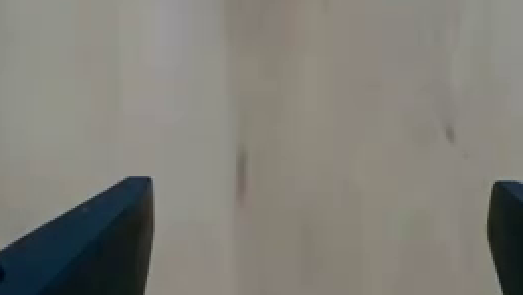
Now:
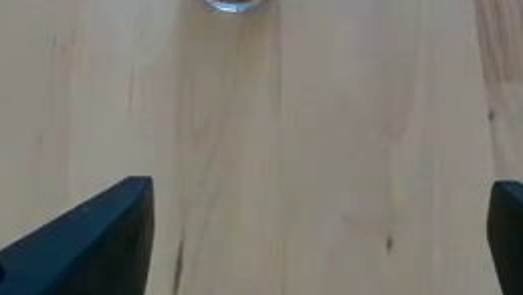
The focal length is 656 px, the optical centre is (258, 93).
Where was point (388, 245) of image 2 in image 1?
[449, 136]
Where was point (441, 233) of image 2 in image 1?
[500, 122]
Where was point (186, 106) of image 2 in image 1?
[237, 7]
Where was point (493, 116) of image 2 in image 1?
out of view
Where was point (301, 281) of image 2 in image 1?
[365, 176]
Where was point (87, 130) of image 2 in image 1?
[138, 37]
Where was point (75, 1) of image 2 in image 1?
out of view
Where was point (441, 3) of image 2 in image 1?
out of view
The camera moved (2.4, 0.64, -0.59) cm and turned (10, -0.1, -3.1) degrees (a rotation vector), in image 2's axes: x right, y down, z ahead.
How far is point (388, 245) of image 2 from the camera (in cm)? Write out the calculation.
In image 1: (449, 136)
Lens distortion: small
Corrected for the turn = (449, 136) rotated by (-10, 0.1, 3.1) degrees = (450, 264)
Parallax in x = 450 - 388 = 62 px
Pixels from centre = 450 - 258 = 192 px
Depth = (focal length * move right - pixels from centre * move ahead) / parallax = (656 * 2.4 - 192 * (-0.59)) / 62 = (1574.4 - (-113.28)) / 62 = 1687.68 / 62 = 27.2 cm
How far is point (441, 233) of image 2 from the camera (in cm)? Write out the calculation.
In image 1: (500, 122)
Lens distortion: small
Corrected for the turn = (500, 122) rotated by (-10, 0.1, 3.1) degrees = (502, 252)
Parallax in x = 502 - 441 = 61 px
Pixels from centre = 502 - 258 = 244 px
Depth = (focal length * move right - pixels from centre * move ahead) / parallax = (656 * 2.4 - 244 * (-0.59)) / 61 = (1574.4 - (-143.96)) / 61 = 1718.36 / 61 = 28.2 cm
